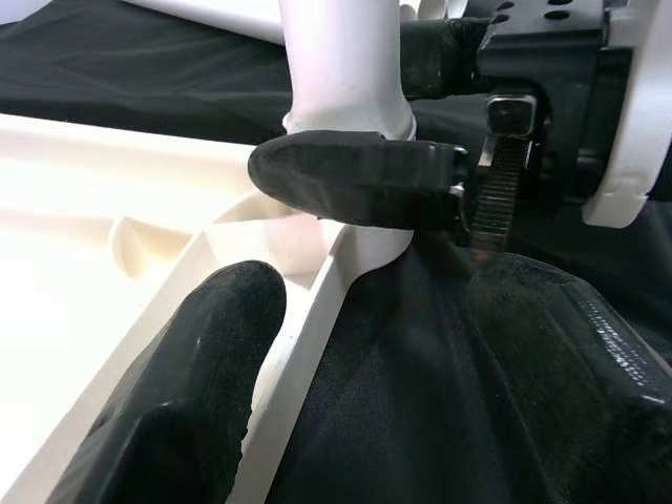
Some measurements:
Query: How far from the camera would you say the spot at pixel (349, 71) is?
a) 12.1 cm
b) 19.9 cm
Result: a
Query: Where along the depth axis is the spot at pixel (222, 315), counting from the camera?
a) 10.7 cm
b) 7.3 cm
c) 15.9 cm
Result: b
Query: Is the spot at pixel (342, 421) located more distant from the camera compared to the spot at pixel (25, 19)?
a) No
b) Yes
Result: a
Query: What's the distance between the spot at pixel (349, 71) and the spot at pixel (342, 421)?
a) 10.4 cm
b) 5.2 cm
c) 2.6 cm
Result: a
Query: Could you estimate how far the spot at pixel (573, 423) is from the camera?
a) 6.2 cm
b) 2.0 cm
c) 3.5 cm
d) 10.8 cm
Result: a
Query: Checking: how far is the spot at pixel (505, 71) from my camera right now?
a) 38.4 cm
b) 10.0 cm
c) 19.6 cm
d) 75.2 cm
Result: b
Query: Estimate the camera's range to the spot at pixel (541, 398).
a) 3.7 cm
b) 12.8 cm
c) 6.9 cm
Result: c
